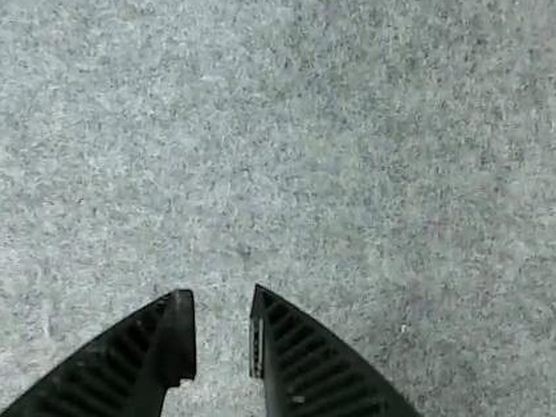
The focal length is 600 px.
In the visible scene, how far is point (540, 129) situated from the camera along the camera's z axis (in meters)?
0.23

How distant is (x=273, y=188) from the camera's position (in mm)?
218

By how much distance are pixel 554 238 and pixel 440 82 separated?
71mm

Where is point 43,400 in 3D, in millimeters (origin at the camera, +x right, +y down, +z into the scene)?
(-37, 30, 92)

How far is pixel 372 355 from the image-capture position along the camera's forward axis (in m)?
0.23

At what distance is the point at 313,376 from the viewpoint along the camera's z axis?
0.337 feet

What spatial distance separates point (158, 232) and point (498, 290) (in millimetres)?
127

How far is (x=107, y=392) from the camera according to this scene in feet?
0.32

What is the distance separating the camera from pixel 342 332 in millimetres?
227

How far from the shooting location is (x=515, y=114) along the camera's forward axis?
22.6 cm

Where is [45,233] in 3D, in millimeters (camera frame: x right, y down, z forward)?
(-83, 9, 210)

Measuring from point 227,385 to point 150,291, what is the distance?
1.79 inches

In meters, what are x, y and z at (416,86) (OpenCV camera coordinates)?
(0.049, -0.043, 0.221)

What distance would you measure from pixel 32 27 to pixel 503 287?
0.19m

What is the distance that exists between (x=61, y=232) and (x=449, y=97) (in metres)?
0.15

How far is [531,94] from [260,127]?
97mm

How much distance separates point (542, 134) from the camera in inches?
8.98

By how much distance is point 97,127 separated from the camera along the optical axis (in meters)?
0.21
